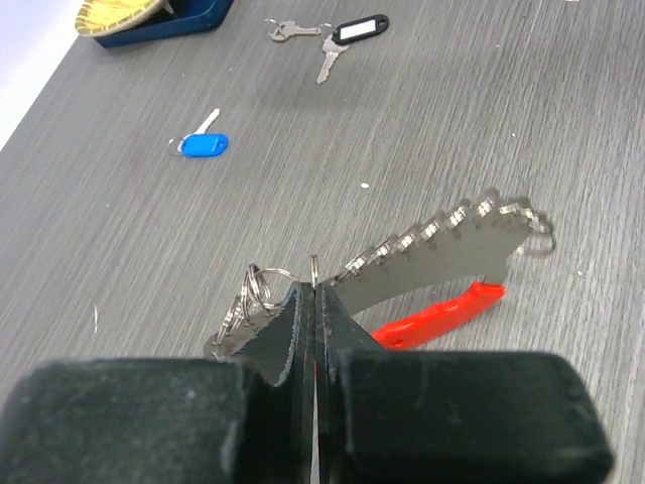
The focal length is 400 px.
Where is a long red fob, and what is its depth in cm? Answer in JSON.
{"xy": [439, 315], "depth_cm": 19.6}
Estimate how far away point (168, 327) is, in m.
0.284
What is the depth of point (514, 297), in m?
0.204
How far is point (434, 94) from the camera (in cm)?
27.4
